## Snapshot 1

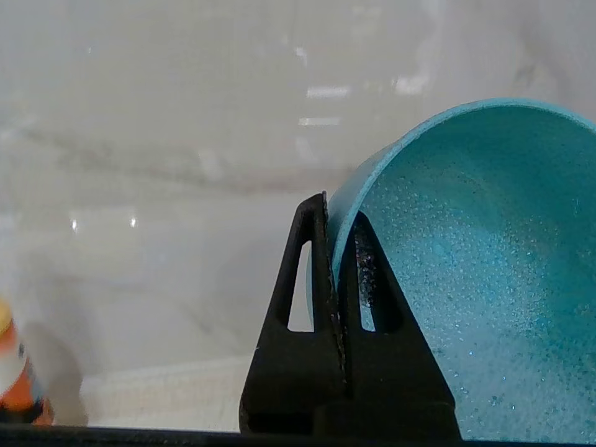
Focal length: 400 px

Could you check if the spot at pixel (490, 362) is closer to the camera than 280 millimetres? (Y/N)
Y

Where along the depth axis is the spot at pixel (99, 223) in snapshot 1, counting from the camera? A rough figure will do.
400 millimetres

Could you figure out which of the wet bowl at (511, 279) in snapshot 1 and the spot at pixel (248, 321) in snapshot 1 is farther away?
the spot at pixel (248, 321) in snapshot 1

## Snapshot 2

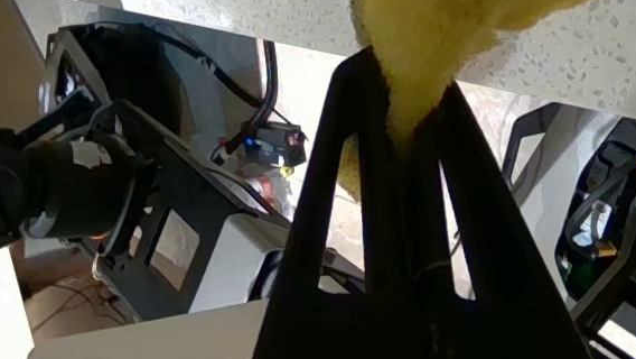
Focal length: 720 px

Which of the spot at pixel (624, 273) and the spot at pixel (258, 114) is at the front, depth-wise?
the spot at pixel (624, 273)

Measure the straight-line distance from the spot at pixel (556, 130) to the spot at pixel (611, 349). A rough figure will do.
316 millimetres

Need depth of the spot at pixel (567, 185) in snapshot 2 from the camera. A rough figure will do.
1071 millimetres

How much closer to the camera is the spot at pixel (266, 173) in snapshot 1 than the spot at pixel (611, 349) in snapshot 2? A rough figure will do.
505 millimetres

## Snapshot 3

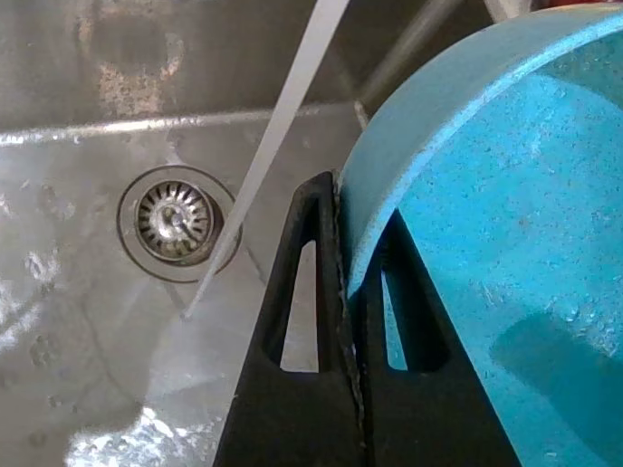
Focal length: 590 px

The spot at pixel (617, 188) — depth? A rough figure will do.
185 millimetres

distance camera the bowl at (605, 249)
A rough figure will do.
193 millimetres

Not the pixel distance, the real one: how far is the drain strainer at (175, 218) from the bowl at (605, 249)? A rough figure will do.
428 millimetres

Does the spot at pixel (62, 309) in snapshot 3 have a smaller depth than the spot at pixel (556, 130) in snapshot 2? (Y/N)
Y

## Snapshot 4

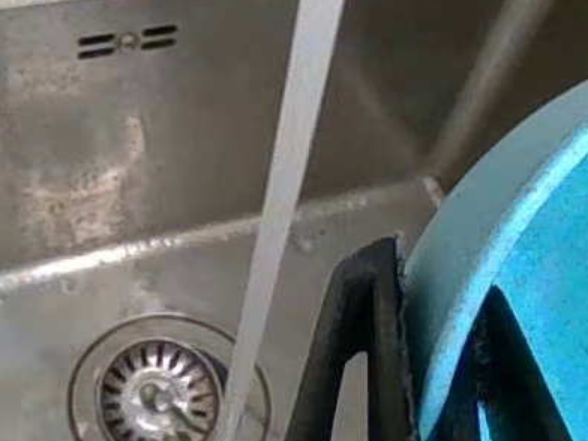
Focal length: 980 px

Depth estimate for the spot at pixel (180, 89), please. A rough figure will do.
504 millimetres

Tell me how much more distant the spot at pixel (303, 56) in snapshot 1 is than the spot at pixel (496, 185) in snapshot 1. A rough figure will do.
211 millimetres

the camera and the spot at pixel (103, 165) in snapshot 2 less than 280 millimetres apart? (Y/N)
N

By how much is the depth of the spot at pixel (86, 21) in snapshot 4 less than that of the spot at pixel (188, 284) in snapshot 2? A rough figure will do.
175 millimetres

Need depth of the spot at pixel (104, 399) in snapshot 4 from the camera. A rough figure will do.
564 millimetres

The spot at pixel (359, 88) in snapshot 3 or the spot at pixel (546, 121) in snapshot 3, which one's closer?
the spot at pixel (546, 121) in snapshot 3

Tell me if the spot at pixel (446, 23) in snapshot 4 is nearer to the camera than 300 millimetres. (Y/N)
N

